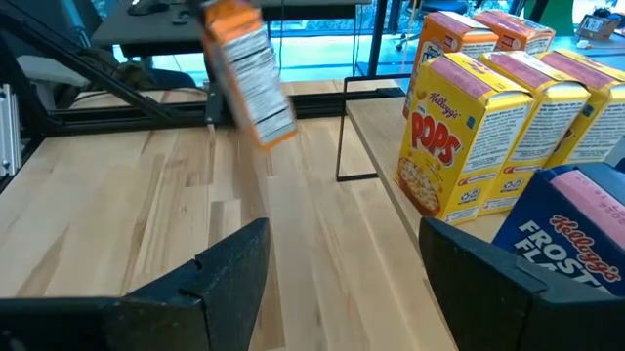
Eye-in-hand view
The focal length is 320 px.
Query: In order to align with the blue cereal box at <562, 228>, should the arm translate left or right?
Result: Right.
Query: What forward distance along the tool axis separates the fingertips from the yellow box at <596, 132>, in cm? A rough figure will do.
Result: Around 13 cm.
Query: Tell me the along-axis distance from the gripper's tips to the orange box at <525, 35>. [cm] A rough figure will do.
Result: Around 24 cm.
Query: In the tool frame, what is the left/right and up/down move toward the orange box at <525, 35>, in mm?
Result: 190 mm to the right, then 76 mm up.
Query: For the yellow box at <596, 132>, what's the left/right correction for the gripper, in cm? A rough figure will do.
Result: 19 cm to the right.
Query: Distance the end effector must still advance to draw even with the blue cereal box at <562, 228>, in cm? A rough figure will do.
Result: Around 2 cm.
